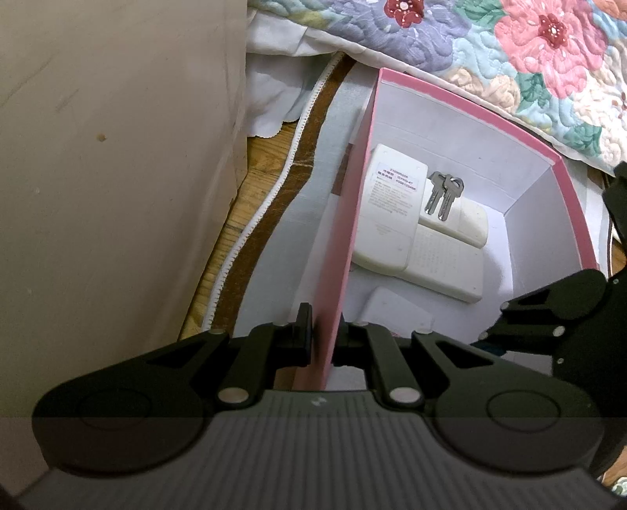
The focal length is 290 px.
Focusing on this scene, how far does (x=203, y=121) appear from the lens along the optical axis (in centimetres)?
14.4

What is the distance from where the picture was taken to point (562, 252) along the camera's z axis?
192mm

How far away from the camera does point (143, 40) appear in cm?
7.1

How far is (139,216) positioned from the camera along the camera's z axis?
0.373ft

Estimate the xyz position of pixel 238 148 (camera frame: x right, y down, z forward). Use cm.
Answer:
(-6.3, -7.9, 21.9)

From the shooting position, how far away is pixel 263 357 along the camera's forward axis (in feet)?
0.254

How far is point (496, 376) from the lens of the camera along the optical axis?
2.25 inches

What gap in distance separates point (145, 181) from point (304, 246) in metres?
0.146

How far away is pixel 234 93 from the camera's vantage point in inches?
6.69

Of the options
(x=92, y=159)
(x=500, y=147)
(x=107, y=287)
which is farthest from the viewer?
(x=500, y=147)

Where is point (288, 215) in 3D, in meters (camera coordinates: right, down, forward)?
(-0.025, -0.027, 0.250)

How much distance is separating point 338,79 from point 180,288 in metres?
0.255

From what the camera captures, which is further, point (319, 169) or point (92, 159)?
point (319, 169)

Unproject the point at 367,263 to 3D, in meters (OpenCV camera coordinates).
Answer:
(0.037, 0.013, 0.210)

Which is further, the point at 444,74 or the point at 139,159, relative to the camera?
the point at 444,74

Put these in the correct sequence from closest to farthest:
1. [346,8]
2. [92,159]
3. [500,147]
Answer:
[92,159] < [346,8] < [500,147]

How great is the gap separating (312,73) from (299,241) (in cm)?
18.6

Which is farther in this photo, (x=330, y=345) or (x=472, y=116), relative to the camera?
(x=472, y=116)

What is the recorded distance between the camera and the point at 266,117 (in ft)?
0.941

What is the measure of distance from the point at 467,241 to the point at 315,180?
15.8 cm

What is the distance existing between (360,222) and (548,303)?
0.508 feet

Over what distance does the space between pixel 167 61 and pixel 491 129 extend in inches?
10.19

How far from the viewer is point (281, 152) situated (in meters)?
0.294
